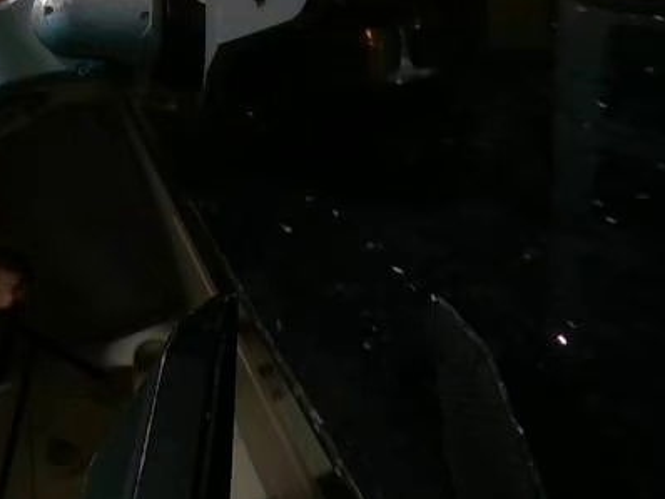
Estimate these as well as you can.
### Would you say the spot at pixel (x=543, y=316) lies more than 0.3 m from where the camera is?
no

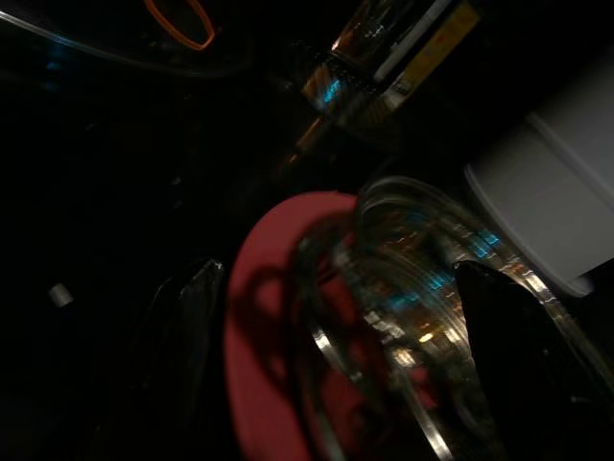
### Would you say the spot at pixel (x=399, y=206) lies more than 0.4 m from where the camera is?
no

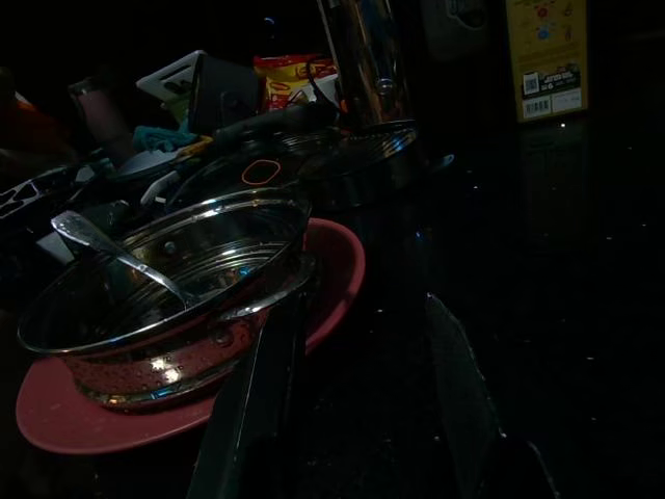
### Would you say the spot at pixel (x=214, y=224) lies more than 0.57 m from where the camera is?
no

